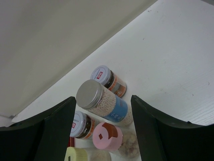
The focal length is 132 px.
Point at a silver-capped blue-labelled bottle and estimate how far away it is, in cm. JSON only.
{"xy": [90, 95], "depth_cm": 23.8}
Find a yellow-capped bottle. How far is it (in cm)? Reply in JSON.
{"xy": [78, 155], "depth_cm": 25.3}
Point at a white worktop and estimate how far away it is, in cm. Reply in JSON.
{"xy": [173, 60], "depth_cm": 33.8}
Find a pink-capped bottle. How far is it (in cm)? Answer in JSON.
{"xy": [107, 136], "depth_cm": 22.8}
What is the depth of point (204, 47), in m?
0.305
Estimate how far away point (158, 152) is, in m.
0.069
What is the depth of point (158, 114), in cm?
8.9
